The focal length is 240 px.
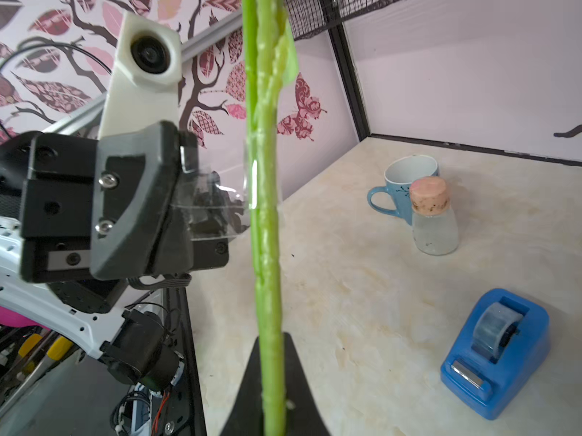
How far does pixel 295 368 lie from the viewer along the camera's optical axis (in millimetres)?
75

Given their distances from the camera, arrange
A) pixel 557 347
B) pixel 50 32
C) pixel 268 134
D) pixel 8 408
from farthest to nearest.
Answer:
pixel 8 408 > pixel 50 32 > pixel 557 347 > pixel 268 134

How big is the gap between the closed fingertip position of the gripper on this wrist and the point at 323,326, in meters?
0.343

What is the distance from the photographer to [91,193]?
4.88 inches

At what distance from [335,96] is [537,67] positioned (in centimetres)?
45.3

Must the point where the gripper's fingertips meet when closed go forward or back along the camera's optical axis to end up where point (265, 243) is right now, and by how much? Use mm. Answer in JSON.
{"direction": "back", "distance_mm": 31}

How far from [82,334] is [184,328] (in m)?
0.221

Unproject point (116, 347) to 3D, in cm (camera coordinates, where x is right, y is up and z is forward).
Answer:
(-25.9, -17.9, 35.0)

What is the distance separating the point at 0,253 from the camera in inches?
9.49

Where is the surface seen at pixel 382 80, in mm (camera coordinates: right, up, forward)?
(252, 356, 686)

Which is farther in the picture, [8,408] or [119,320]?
[8,408]

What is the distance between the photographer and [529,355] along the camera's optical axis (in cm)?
26.3

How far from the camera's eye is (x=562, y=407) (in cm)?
25.7

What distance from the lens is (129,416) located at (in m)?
0.433

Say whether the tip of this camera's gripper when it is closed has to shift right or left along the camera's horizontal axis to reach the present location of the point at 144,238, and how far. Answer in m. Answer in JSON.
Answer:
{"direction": "left", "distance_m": 0.054}

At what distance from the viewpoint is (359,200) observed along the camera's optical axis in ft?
2.009

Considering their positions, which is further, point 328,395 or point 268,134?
point 328,395

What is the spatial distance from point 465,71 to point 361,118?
0.316m

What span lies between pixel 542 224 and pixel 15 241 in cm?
69.4

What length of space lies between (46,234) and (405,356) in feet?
1.267

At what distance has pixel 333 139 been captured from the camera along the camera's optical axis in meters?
0.821

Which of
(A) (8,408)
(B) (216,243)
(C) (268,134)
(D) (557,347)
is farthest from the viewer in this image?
(A) (8,408)

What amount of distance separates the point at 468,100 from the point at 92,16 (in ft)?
2.681

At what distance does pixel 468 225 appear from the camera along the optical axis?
1.441ft

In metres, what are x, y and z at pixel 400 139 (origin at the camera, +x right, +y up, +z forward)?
(0.323, 0.219, 0.747)

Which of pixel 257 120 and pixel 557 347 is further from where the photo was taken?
pixel 557 347

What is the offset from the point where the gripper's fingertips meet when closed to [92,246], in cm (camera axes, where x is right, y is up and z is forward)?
(-8.7, 3.5, 1.1)
